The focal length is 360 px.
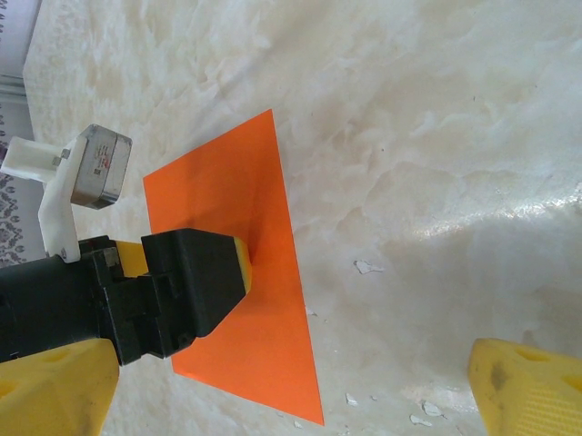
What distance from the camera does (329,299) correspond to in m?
0.203

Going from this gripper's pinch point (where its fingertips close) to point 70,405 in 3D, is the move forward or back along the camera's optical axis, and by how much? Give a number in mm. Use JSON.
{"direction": "back", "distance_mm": 18}

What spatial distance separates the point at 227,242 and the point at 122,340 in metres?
0.073

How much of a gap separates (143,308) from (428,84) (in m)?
0.170

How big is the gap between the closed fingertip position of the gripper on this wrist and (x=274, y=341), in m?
0.155

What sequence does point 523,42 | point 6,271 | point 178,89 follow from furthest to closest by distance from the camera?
point 178,89, point 6,271, point 523,42

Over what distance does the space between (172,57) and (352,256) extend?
0.754 feet

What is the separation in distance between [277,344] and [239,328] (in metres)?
0.042

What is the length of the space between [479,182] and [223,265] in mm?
136

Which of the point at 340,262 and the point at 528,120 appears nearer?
the point at 528,120

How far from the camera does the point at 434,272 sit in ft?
0.520

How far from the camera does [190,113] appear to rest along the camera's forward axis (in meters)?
0.285

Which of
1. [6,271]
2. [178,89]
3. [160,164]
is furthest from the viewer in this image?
[160,164]

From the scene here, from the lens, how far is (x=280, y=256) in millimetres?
228

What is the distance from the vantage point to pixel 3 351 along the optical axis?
0.513 ft

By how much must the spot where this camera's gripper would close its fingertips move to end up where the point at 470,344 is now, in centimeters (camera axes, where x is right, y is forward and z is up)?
(7.5, 5.7, -1.7)

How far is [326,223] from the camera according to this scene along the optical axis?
0.199 metres

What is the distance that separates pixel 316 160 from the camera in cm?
19.9

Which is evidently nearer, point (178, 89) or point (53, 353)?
point (53, 353)

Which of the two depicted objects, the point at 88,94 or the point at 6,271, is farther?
the point at 88,94

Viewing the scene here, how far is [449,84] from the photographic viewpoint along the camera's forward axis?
5.73 inches

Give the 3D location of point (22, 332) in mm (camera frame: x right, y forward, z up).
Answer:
(-122, 161, -51)

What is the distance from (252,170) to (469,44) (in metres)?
0.142

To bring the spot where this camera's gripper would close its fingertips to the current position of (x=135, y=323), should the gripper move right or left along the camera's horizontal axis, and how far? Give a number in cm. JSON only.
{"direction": "left", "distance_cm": 7.8}

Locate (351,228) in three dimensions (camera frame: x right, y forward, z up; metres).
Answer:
(0.031, 0.187, -0.003)

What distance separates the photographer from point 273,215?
0.229 metres

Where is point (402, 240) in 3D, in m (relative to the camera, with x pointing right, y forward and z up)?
(0.052, 0.168, -0.009)
